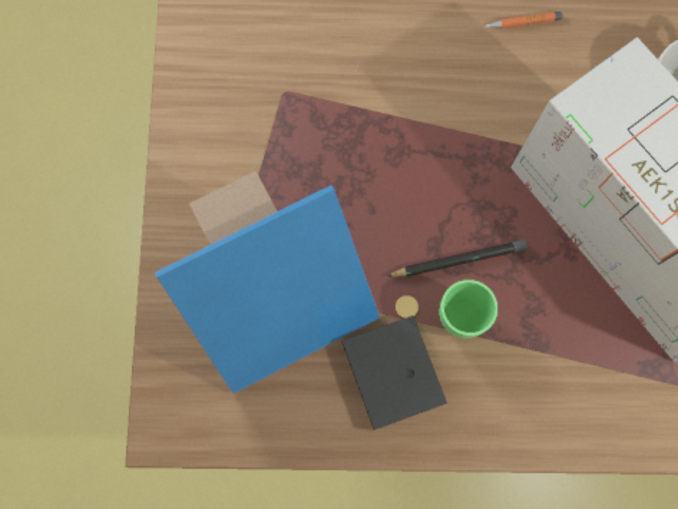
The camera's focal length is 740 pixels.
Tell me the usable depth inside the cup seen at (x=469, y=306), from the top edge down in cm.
5.0 centimeters
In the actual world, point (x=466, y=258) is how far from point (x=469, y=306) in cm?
4.8 centimeters
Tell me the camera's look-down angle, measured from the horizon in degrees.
75 deg
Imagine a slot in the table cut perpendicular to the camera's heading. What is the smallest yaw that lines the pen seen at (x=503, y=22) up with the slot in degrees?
9 deg
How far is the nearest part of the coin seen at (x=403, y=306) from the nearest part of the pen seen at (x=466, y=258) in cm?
1.9 centimeters
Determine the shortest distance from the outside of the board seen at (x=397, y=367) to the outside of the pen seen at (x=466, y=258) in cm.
4.2 centimeters
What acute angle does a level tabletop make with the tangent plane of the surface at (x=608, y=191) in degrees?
90 deg
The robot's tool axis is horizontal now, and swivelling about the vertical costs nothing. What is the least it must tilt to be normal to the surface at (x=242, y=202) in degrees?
90 deg
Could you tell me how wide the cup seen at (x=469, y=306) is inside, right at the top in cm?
4.8 centimeters
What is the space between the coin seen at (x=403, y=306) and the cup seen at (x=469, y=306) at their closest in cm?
2.4 centimeters
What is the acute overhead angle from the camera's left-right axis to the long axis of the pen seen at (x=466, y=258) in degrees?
13 deg
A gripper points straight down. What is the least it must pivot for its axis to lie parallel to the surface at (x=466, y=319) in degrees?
90 deg
